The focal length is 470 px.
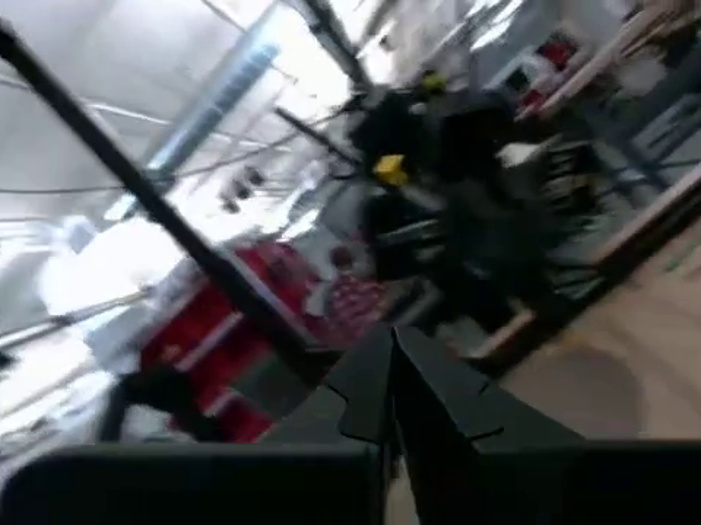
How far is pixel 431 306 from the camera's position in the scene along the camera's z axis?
1015 millimetres

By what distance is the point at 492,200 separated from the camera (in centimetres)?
32.2

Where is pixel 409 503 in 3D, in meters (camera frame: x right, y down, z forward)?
(0.074, 0.303, 0.592)

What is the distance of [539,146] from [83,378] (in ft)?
15.66

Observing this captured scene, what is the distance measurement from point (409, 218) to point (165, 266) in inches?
170.07

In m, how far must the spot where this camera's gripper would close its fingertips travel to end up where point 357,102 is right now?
0.32

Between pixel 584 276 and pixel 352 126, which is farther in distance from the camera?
pixel 584 276

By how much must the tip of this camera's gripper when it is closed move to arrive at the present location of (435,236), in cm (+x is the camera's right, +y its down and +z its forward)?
(5.2, -3.7, 23.5)

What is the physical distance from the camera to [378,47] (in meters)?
3.99

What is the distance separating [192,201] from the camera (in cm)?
432.2

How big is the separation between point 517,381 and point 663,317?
200 millimetres

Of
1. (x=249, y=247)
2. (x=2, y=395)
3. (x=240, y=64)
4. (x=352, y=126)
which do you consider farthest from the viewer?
(x=2, y=395)

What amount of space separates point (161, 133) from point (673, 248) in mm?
3784

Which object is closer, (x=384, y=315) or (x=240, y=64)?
(x=384, y=315)

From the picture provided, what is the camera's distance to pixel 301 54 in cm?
388.7

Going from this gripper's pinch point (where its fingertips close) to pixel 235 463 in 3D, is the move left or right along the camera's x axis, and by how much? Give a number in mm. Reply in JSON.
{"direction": "left", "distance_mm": 19}

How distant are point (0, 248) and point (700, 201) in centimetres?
447.6

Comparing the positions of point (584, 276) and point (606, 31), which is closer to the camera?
point (584, 276)

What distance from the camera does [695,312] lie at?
0.48 m

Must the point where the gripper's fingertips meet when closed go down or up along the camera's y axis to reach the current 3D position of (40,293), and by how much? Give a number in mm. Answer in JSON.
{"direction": "down", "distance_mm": 259}

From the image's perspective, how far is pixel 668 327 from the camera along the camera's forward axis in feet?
1.62

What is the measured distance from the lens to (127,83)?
3.30 metres

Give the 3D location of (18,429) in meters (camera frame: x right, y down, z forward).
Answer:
(-2.872, 1.445, 4.049)

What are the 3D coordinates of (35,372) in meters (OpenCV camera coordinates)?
(-2.779, 0.973, 4.143)

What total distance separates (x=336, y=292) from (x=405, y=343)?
6.750 ft

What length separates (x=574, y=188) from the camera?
360 mm

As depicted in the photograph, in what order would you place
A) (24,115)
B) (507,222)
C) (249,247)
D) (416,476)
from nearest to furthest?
(416,476) → (507,222) → (249,247) → (24,115)
